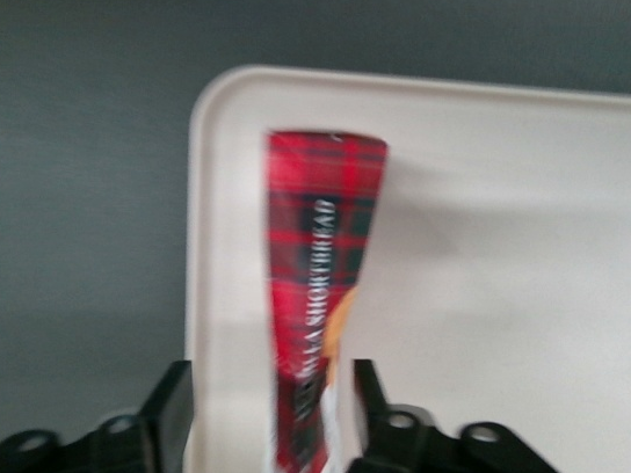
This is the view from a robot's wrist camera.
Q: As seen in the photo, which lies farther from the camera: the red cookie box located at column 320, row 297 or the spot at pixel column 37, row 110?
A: I'd go with the spot at pixel column 37, row 110.
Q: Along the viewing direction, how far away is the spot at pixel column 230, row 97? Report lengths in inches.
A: 9.5 inches from the camera.
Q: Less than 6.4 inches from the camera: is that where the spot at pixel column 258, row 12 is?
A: No.
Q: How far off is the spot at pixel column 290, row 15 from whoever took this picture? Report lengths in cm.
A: 23.8 centimetres.
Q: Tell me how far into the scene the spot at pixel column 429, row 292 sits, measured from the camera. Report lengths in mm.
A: Roughly 267 millimetres.
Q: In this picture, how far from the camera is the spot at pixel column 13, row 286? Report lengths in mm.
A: It's 244 millimetres away.
